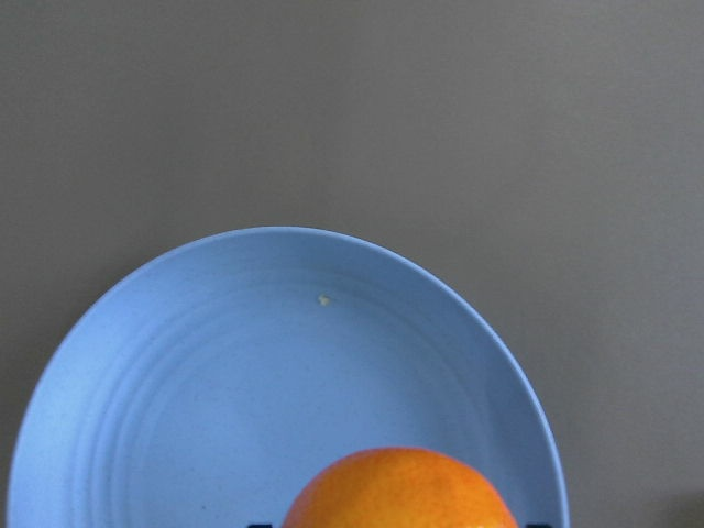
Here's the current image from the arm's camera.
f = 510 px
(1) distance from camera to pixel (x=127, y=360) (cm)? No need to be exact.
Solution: 23cm.
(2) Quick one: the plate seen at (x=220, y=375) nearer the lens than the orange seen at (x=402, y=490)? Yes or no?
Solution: No.
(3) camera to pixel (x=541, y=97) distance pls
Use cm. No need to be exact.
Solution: 24cm.
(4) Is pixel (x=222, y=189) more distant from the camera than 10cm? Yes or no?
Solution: Yes.
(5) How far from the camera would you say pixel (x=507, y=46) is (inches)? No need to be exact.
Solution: 10in.
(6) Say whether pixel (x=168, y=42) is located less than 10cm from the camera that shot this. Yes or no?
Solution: No.
